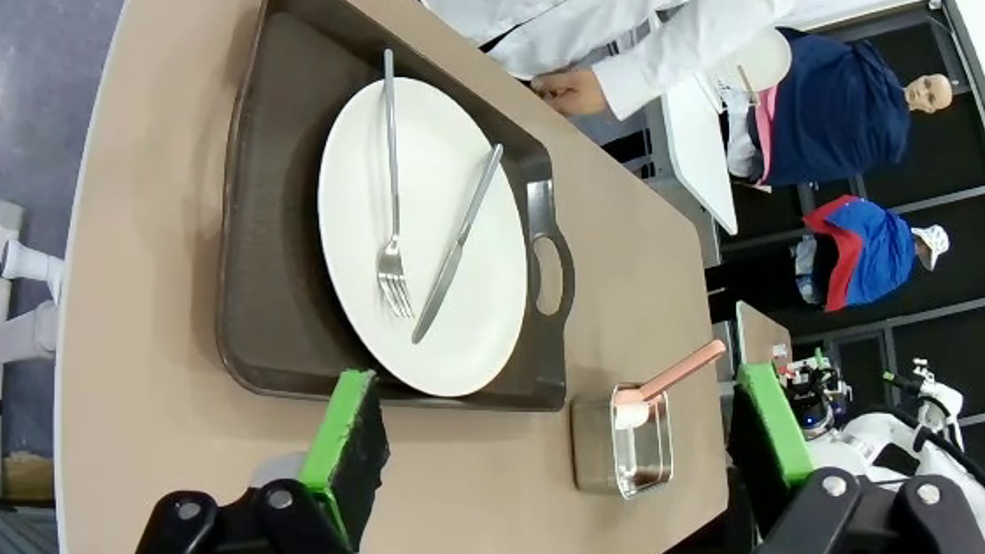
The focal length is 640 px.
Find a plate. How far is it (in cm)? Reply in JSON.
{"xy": [354, 198], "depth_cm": 43.6}
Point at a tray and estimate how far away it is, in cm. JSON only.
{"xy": [270, 216], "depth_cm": 37.9}
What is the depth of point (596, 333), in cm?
76.8
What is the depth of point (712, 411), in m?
1.15
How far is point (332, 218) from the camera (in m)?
0.41
